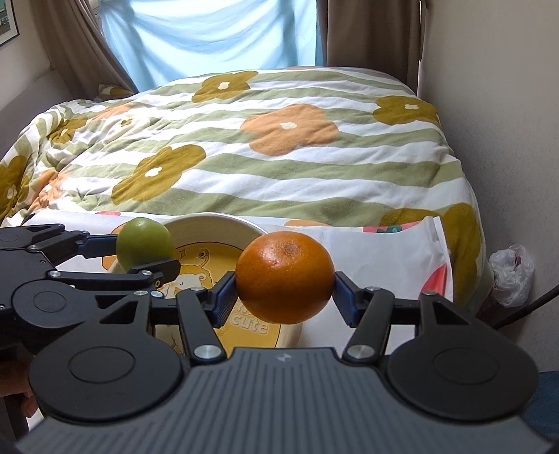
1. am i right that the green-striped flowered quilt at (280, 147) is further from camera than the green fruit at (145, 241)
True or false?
true
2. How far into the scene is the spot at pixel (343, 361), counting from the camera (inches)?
Depth: 2.2 inches.
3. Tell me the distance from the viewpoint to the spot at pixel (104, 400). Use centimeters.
About 3.3 centimeters from the camera.
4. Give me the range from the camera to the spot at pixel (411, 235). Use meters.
About 0.239 meters from the camera.
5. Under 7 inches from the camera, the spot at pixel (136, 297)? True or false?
true
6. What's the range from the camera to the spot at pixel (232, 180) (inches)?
The spot at pixel (232, 180) sits about 23.5 inches away.
